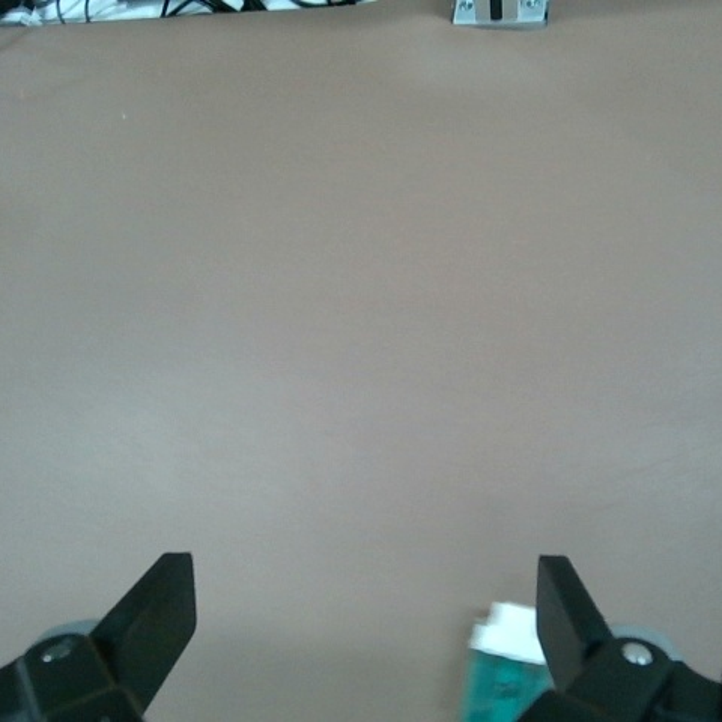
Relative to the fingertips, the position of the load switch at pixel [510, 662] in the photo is lower.
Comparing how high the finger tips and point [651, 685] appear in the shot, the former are higher.
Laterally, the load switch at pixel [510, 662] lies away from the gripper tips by 0.069 metres to the right.
